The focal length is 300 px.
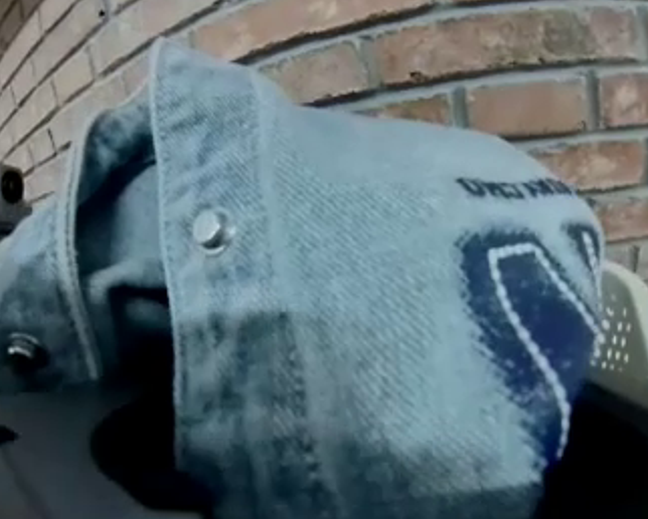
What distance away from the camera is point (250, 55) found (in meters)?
0.247

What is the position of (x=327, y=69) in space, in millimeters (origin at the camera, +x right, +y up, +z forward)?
(-3, 163, 233)

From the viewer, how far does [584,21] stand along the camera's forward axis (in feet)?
0.444

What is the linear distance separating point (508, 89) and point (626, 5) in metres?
0.131

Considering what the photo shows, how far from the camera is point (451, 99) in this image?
211 mm

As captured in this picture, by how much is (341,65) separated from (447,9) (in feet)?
0.330

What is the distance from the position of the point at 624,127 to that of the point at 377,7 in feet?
0.790

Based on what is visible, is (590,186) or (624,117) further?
(590,186)

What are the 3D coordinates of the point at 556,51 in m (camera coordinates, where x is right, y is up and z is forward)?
(0.178, 0.162, 0.158)

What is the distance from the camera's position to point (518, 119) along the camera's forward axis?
7.88 inches

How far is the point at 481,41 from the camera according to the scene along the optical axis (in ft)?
0.582

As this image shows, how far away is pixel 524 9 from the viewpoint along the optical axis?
0.494 feet

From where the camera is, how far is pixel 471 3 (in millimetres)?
164

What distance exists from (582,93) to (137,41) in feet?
1.495

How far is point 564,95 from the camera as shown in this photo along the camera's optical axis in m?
0.174

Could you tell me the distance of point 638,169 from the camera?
177mm

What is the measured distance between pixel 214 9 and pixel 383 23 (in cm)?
16.7

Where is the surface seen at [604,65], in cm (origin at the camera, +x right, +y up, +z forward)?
(22.1, 15.3, 14.7)

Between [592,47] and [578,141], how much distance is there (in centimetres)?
8.3
